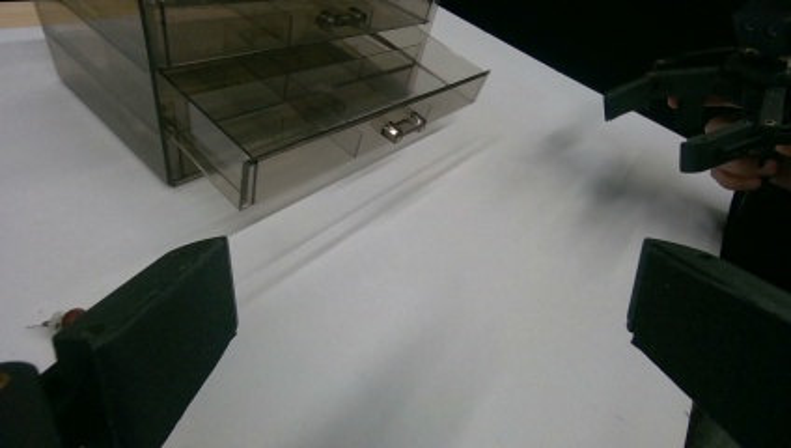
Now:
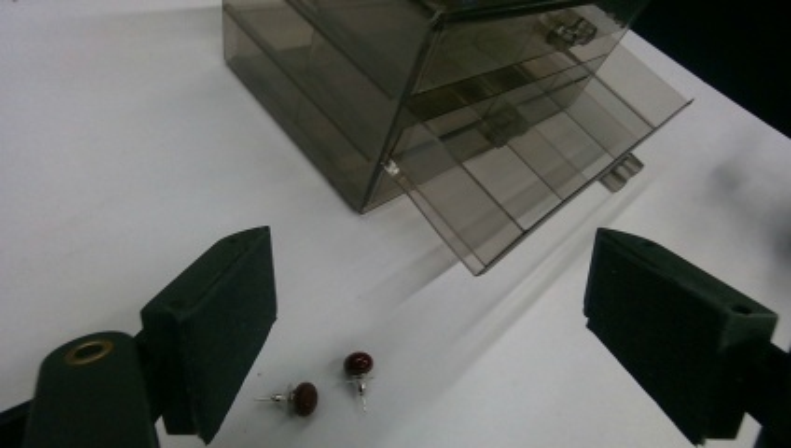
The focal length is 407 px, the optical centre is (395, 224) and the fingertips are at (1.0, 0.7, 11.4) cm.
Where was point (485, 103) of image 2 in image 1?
[280, 79]
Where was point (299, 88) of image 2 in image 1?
[106, 88]
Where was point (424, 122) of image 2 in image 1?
[181, 89]
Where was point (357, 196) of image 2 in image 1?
[163, 170]
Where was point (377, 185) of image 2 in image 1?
[176, 156]
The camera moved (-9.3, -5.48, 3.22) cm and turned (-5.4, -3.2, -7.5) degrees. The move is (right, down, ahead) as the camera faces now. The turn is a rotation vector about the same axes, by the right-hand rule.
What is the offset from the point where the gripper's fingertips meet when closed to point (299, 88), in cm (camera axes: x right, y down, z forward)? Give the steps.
In image 1: (106, 88)
Lens distortion: small
Without the rotation = (106, 88) rotated by (5.4, 3.2, 7.5) degrees = (151, 14)
Disparity in x = 151 - 299 = -148 px
Pixels from centre = 151 - 395 = -244 px
Depth = (focal length * move right - pixels from centre * move ahead) / disparity = (407 * (-9.3) - (-244) * 3.22) / (-148) = (-3785.1 - (-785.68)) / (-148) = -2999.42 / (-148) = 20.3 cm
Right of the camera = (x - centre x) * depth / focal length = (299 - 395) * 20.3 / 407 = -4.8 cm
Down from the camera = (y - centre y) * depth / focal length = (88 - 224) * 20.3 / 407 = -6.8 cm
Offset = (right, down, depth) - fingertips = (-4.8, -6.8, 20.3) - (1.0, 0.7, 11.4) = (-5.8, -7.5, 8.9) cm
Between the fingers? no
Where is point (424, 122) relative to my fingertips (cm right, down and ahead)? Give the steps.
In image 1: (181, 89)
Lens distortion: small
Without the rotation = (181, 89) rotated by (5.4, 3.2, 7.5) degrees = (223, 23)
Disparity in x = 223 - 424 = -201 px
Pixels from centre = 223 - 395 = -172 px
Depth = (focal length * move right - pixels from centre * move ahead) / disparity = (407 * (-9.3) - (-172) * 3.22) / (-201) = (-3785.1 - (-553.84)) / (-201) = -3231.26 / (-201) = 16.1 cm
Right of the camera = (x - centre x) * depth / focal length = (424 - 395) * 16.1 / 407 = 1.1 cm
Down from the camera = (y - centre y) * depth / focal length = (122 - 224) * 16.1 / 407 = -4.0 cm
Offset = (right, down, depth) - fingertips = (1.1, -4.0, 16.1) - (1.0, 0.7, 11.4) = (0.1, -4.7, 4.7) cm
Between the fingers? no
